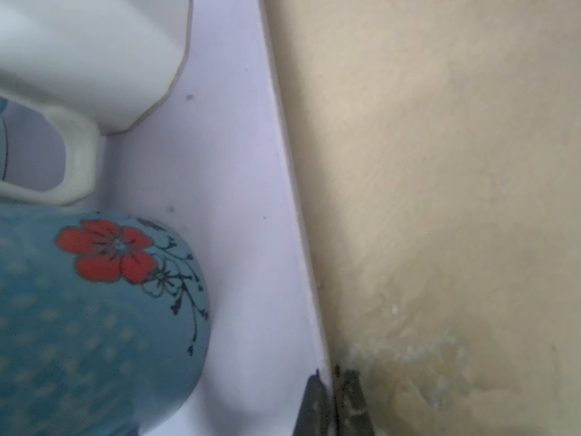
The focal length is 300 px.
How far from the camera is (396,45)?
0.341 ft

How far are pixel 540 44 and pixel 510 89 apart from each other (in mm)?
16

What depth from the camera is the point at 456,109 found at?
0.093m

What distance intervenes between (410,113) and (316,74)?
0.128 feet

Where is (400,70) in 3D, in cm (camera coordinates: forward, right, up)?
(10.2, 3.9, 4.9)

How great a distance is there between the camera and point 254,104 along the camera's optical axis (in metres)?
0.120

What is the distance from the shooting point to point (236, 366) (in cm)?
10.9

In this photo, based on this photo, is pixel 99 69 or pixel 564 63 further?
pixel 99 69

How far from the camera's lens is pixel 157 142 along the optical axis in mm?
136

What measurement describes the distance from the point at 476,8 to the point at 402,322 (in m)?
0.100

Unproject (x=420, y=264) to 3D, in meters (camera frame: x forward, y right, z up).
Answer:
(0.092, 0.042, -0.014)

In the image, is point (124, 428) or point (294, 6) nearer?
point (124, 428)

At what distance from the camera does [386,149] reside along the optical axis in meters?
0.101

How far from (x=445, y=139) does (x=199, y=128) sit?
9.4 cm

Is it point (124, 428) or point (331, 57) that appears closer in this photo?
point (124, 428)

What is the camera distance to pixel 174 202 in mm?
128

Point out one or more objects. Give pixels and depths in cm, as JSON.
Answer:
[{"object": "teal flowered mug", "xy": [46, 330], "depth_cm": 7.0}]

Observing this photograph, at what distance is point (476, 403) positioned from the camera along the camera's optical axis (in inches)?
3.16
